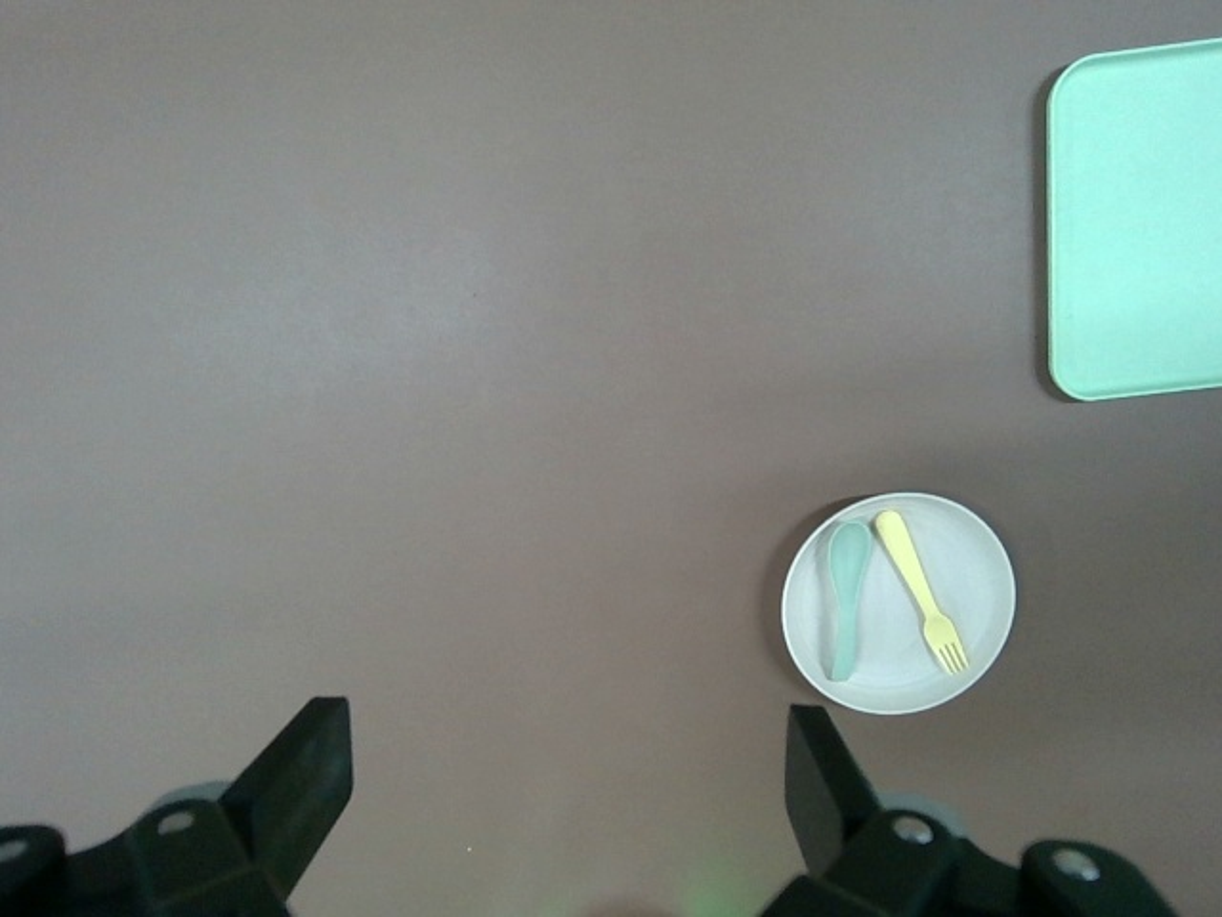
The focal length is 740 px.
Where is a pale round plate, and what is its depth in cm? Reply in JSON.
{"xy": [898, 677], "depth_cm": 65.5}
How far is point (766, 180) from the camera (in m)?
0.589
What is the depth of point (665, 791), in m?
0.685
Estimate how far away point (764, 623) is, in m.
0.656
